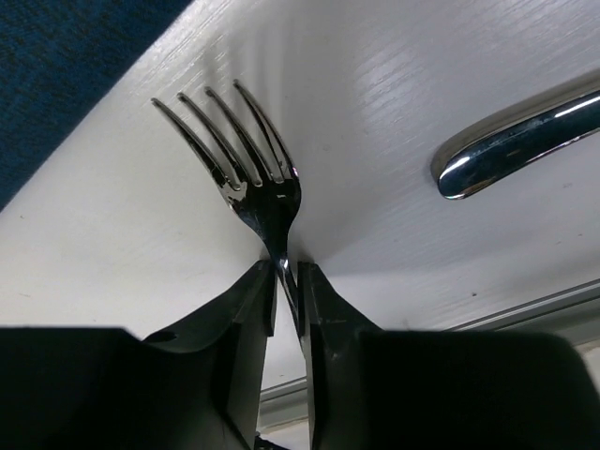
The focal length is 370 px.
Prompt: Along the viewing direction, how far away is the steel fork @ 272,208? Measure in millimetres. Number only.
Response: 124

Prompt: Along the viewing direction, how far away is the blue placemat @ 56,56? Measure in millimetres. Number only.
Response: 90

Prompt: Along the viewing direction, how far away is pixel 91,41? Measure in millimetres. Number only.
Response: 87

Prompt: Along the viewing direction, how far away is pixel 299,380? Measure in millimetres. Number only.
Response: 227

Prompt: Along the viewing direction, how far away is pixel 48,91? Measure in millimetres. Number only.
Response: 96

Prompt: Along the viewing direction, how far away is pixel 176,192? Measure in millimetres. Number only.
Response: 124

